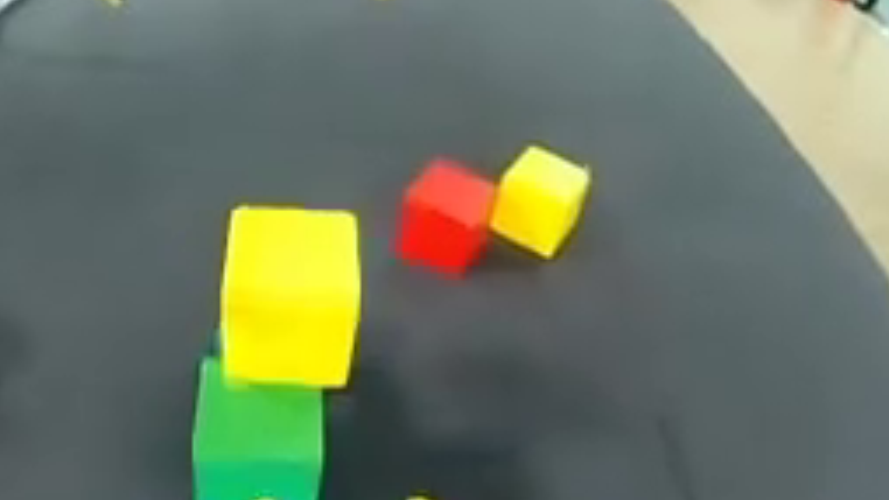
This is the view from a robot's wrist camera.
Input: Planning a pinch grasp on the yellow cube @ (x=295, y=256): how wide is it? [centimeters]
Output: roughly 2.9 cm
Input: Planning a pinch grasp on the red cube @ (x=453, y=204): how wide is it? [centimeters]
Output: roughly 3.5 cm
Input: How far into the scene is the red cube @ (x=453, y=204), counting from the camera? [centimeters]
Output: roughly 28.9 cm
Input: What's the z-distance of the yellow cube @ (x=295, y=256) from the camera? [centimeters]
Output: roughly 16.4 cm
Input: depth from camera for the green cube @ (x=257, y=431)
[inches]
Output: roughly 6.4 in
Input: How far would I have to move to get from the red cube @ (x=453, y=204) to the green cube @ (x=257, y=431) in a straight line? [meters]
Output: roughly 0.151 m
